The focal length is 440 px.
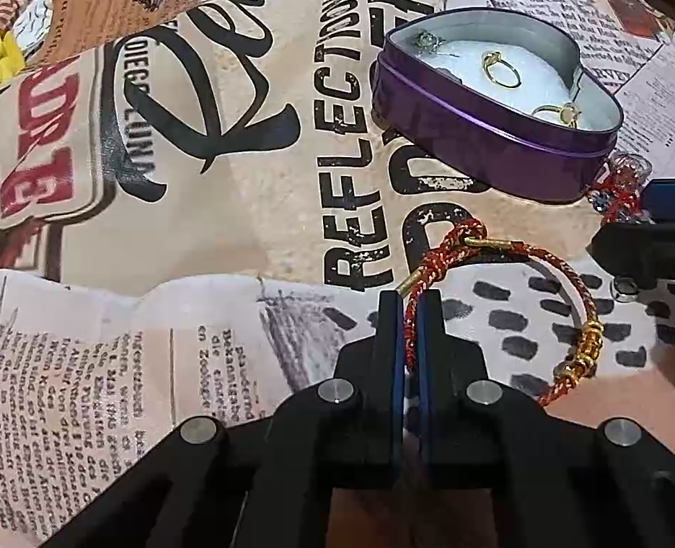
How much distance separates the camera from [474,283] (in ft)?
0.433

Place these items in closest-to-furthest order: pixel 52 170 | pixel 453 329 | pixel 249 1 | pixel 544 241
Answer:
1. pixel 453 329
2. pixel 544 241
3. pixel 52 170
4. pixel 249 1

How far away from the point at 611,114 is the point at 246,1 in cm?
22.9

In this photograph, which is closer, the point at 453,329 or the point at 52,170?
the point at 453,329

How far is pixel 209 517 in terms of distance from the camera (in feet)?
0.211

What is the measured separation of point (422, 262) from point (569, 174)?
6.6 centimetres

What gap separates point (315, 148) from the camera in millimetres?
175

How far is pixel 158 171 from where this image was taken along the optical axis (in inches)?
7.13

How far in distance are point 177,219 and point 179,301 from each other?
0.047 metres

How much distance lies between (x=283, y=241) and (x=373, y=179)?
0.146 ft

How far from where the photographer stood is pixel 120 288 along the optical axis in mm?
139

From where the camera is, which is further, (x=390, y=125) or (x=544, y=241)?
(x=390, y=125)

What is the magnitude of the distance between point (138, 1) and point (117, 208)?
346 mm

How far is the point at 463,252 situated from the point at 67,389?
0.132 m

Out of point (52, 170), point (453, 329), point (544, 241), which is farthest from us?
point (52, 170)

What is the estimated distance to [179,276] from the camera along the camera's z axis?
0.480 feet

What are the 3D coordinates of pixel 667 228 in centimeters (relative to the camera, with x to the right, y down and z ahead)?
(10.3, -1.0, 11.1)

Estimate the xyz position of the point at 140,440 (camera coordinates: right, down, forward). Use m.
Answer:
(-0.055, 0.048, 0.108)

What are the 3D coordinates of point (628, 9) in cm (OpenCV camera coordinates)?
(22.9, -20.6, 25.0)

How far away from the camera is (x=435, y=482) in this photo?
0.074 m

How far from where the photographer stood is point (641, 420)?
0.102 meters

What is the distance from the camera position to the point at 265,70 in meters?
0.215

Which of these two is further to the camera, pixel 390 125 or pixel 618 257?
pixel 390 125
